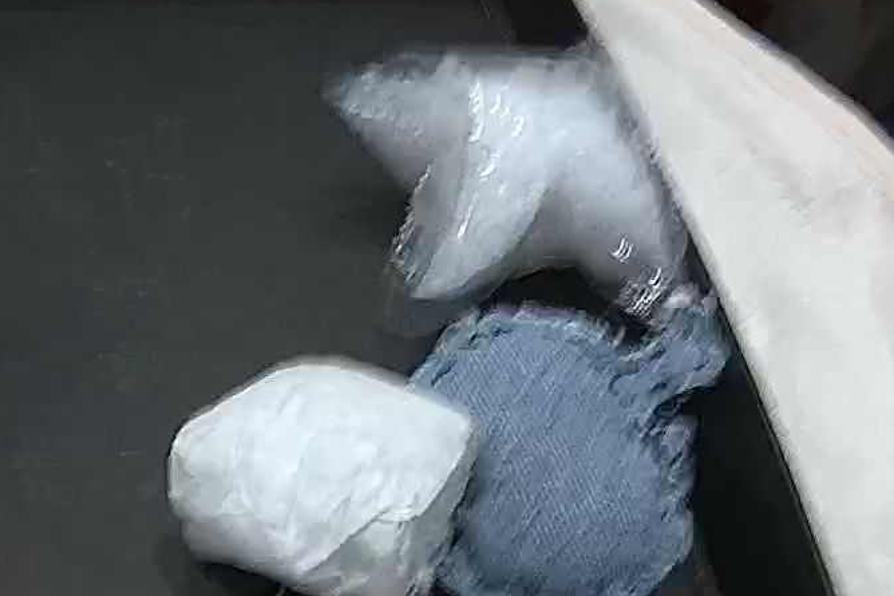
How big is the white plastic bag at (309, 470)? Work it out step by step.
Real size ~ 4.6 cm
Endpoints: (190, 420), (448, 530)
Size in pixels = sqrt((448 - 190)**2 + (530 - 420)**2) = 280 px
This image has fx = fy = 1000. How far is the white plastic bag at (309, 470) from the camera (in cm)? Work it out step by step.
Depth = focal length * real size / size in pixels = 1000 * 4.6 / 280 = 16.4 cm
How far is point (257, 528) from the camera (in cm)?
15.3
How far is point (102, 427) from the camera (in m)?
0.185
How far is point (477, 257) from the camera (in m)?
0.192
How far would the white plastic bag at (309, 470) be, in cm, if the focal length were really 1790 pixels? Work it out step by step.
Depth = focal length * real size / size in pixels = 1790 * 4.6 / 280 = 29.4 cm
